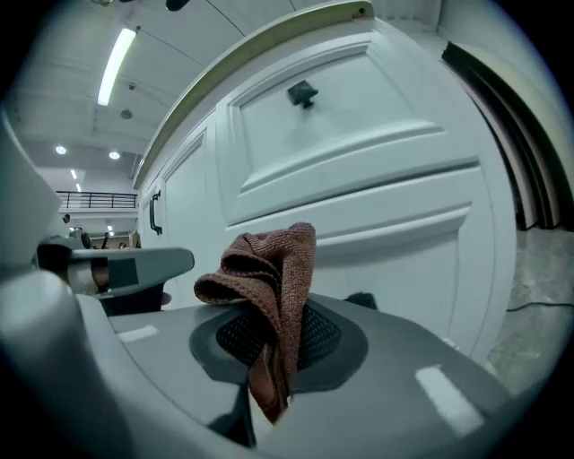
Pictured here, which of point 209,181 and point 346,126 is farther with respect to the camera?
point 209,181

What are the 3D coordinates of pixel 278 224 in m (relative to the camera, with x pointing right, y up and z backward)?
(-0.008, 0.000, -0.133)

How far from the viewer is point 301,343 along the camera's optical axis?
7.8 cm

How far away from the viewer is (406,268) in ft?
0.299

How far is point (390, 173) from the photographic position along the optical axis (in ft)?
0.294

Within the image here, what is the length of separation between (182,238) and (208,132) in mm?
212

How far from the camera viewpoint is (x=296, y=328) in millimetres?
77

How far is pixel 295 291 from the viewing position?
79 mm

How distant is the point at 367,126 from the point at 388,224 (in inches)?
3.62

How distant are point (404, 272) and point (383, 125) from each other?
134 millimetres

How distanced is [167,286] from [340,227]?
476 millimetres

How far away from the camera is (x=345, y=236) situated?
10.7cm

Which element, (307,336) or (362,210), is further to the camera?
(362,210)

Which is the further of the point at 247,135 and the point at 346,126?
the point at 247,135

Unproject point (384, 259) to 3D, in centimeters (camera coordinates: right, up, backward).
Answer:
(8.5, -3.0, -10.0)

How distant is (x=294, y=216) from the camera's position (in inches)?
4.96

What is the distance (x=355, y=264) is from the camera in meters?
0.110
